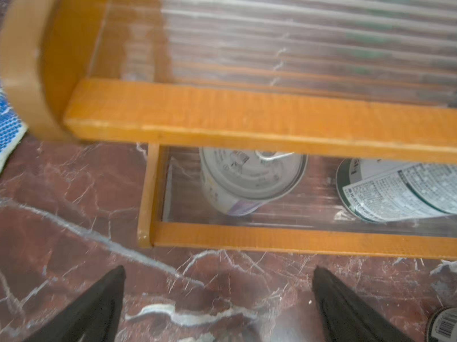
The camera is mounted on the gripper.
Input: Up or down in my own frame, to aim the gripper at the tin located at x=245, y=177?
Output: Up
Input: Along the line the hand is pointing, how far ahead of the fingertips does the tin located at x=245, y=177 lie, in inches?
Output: Approx. 1.9 in
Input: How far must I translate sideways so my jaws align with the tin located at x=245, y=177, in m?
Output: 0.019 m right
